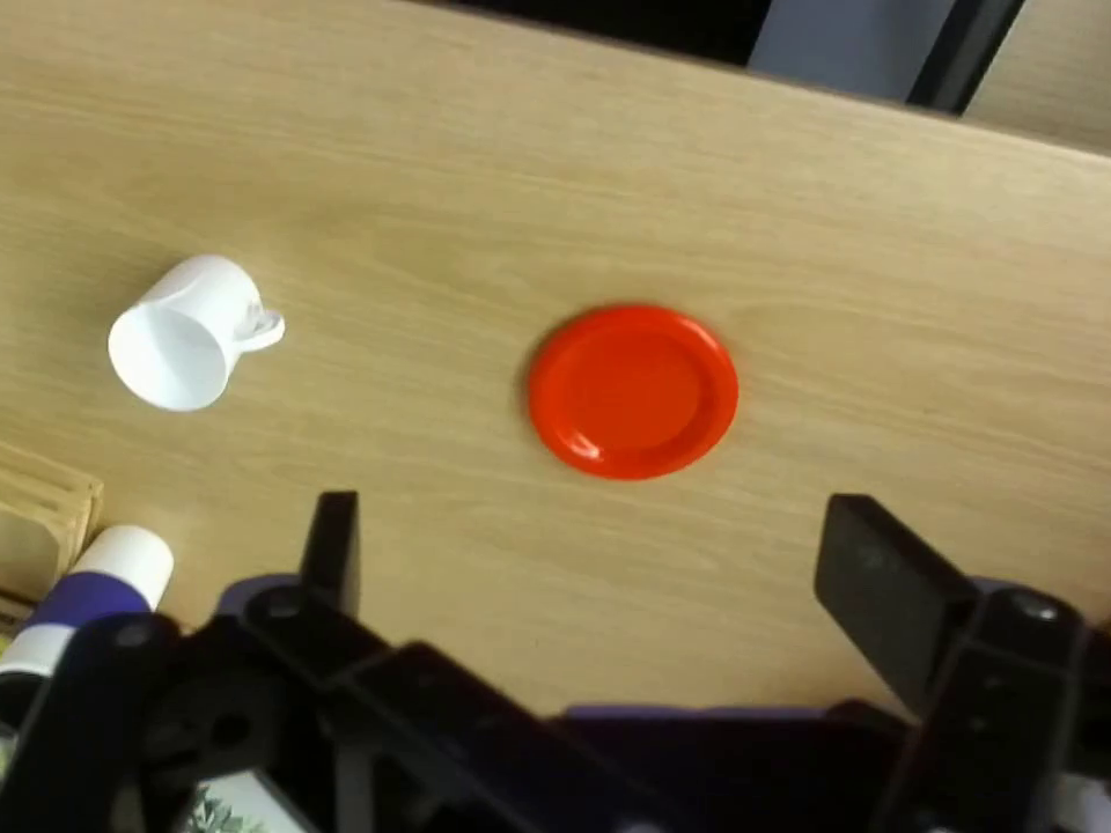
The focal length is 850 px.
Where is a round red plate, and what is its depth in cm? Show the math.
Location: (635, 389)
Edge pixels: (529, 392), (737, 392)
Size in pixels = 737 − 529 = 208 px
Physical size ≈ 13.4 cm
Depth = focal length × physical size ÷ size in pixels = 850 × 13.4 ÷ 208 = 54.8 cm
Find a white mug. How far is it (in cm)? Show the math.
Location: (198, 322)
Edge pixels: (132, 390), (251, 282)
Size in pixels = √((251 − 132)² + (390 − 282)²) = 161 px
Physical size ≈ 10.0 cm
Depth = focal length × physical size ÷ size in pixels = 850 × 10.0 ÷ 161 = 52.8 cm
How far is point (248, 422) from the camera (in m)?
0.618
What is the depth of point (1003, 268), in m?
0.493
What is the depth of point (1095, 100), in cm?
100.2
